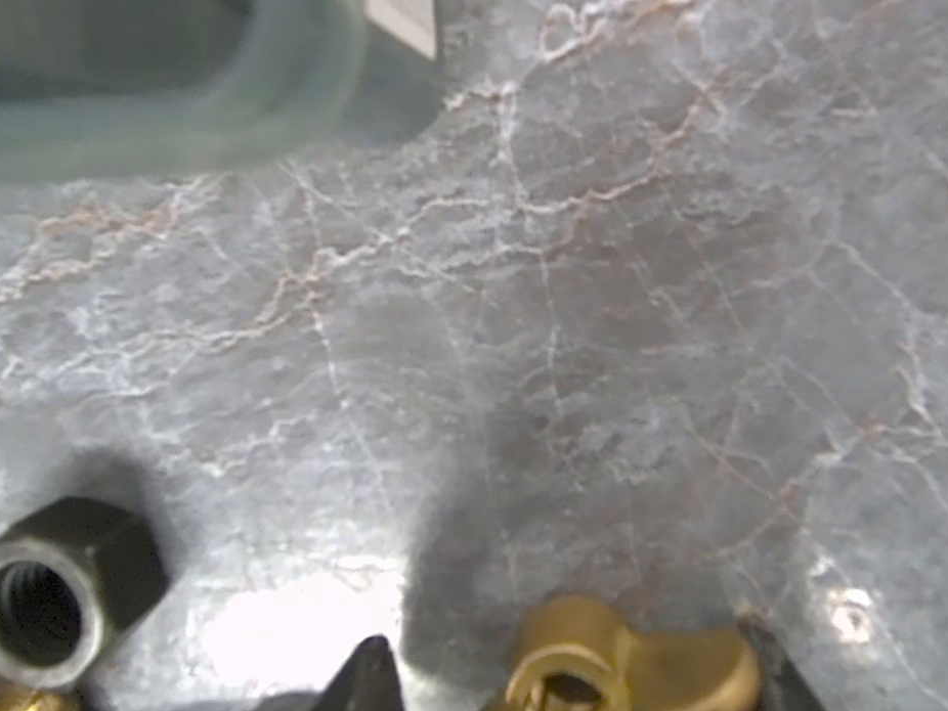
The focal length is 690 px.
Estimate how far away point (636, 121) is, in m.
0.09
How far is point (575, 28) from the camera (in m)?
0.09
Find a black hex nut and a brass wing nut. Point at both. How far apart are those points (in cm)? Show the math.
Black hex nut: at (60, 590), depth ≈ 10.2 cm
Brass wing nut: at (600, 675), depth ≈ 8.8 cm
Offset across the image ≈ 7.9 cm
Depth offset = 10.2 − 8.8 = 1.4 cm
Distance = √(offset across the image² + depth offset²) = √(7.9² + 1.4²) = 8.0 cm
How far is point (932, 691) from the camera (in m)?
0.10
